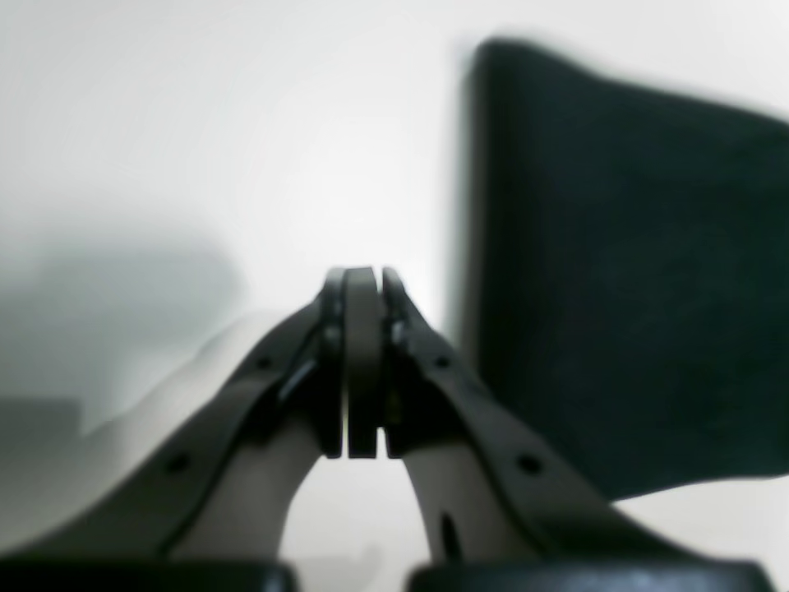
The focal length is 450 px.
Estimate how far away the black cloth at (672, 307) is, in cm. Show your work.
True size ~ 18.8 cm
Opposite edges: (672, 94), (672, 485)
Size in the image = 485 - 94 = 391 px
Depth = focal length * true size / size in the image = 450 * 18.8 / 391 = 21.6 cm
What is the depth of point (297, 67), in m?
0.159
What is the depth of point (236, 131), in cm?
15.2
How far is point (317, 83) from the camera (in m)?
0.160
